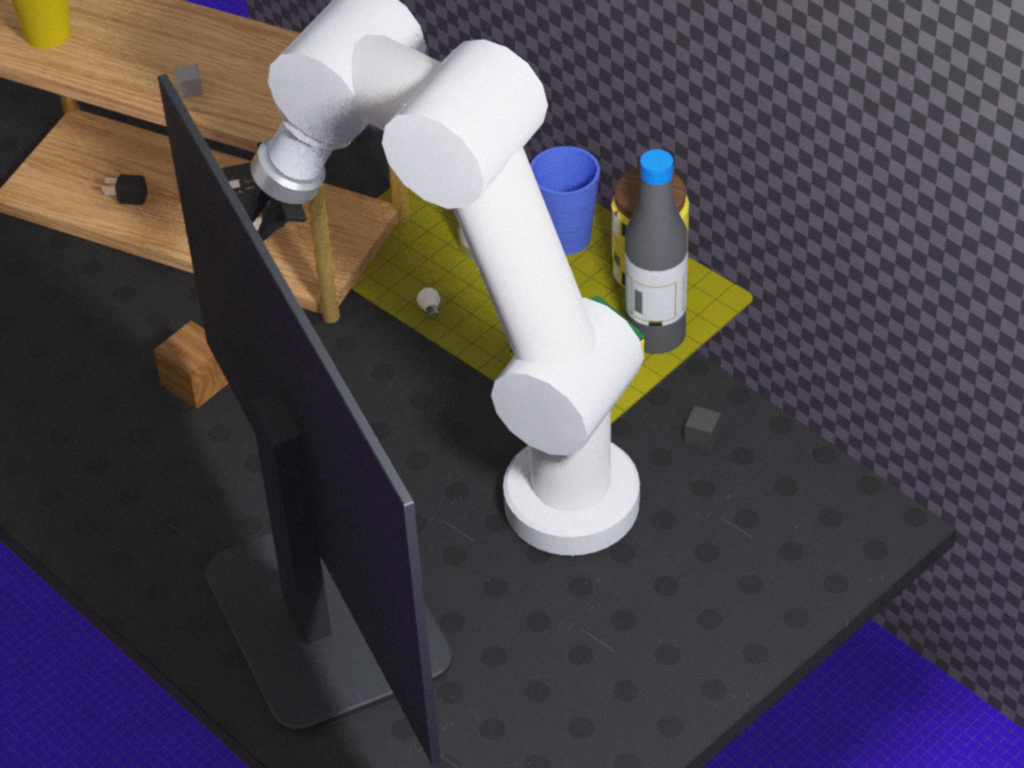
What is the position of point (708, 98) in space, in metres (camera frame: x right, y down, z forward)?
(0.225, -0.326, 2.864)

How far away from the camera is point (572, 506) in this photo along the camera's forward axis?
90.51 inches

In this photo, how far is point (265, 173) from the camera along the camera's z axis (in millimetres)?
2241

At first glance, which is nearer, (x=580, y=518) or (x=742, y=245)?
(x=580, y=518)

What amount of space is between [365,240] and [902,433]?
738 mm

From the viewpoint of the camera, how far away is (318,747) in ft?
7.15

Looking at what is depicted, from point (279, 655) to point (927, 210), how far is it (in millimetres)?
898

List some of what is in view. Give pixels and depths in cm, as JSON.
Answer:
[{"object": "cup", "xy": [568, 193], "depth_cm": 250.4}, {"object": "plug", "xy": [127, 189], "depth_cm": 261.3}]

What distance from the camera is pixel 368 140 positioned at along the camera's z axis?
2.71 metres

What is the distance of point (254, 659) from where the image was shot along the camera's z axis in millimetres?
2234

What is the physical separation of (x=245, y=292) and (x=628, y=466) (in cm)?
44.7

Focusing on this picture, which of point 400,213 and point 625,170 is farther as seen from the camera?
point 625,170

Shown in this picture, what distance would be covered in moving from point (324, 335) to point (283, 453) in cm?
47.3

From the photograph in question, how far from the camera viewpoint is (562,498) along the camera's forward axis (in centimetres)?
229.1

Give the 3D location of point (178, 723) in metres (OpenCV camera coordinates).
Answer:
(-0.420, 0.428, 3.156)

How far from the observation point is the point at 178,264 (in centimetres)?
258.4

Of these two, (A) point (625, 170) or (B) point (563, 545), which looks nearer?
(B) point (563, 545)

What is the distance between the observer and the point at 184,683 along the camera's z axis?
2.23 m
